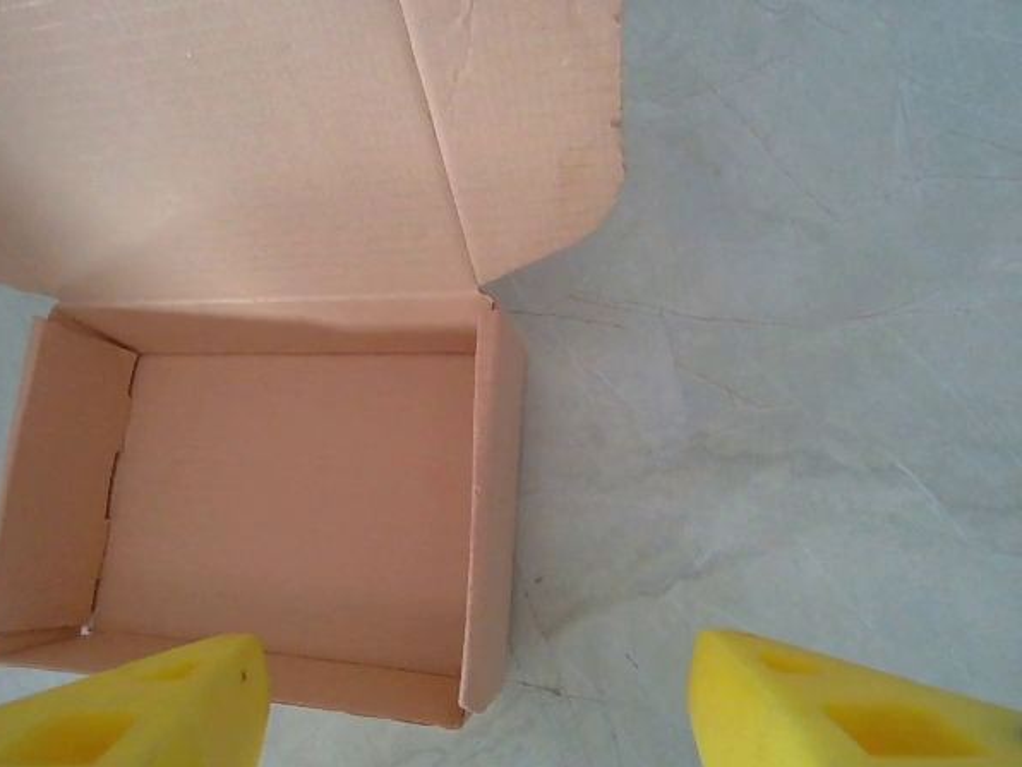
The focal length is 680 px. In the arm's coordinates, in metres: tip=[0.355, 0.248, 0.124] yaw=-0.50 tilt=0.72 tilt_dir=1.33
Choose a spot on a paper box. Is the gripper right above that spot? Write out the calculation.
Paper box: pixel (294, 498)
Where the gripper would land: (557, 618)
Offset right in the image ≈ -0.086 m
Offset up in the image ≈ 0.038 m
Image right, in the arm's axes = (cos(yaw), sin(yaw)) = (cos(-0.50), sin(-0.50)) = (0.878, -0.479)
Image up, in the arm's axes = (-sin(yaw), cos(yaw)) = (0.479, 0.878)
Move = offset right · image right + offset up · image up = -0.086 · (0.878, -0.479) + 0.038 · (0.479, 0.878) = (-0.057, 0.075) m
Goal = tip + move = (0.355, 0.248) + (-0.057, 0.075) = (0.298, 0.323) m
Length of the move = √((-0.057)² + 0.075²) = 0.094 m
Lined up (within 0.02 m)? 0.094 ≥ 0.02, so no
